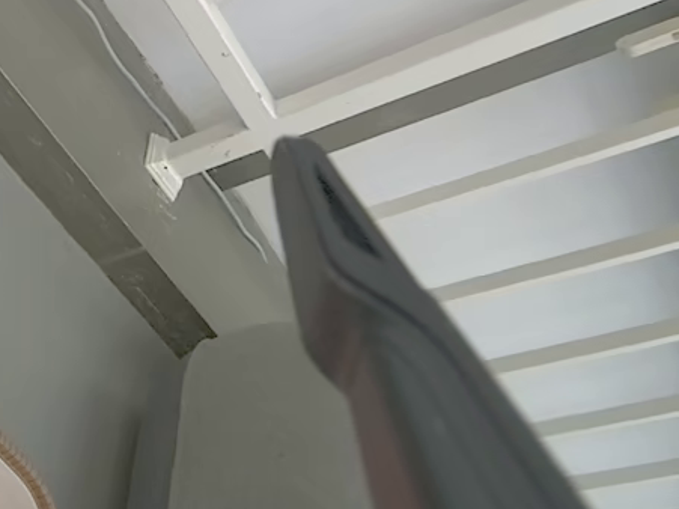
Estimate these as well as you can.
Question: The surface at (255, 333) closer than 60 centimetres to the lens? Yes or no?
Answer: No.

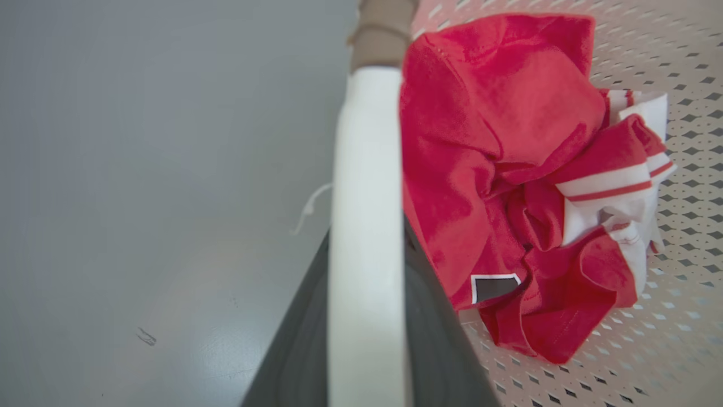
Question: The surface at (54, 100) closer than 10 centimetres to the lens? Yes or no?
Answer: No.

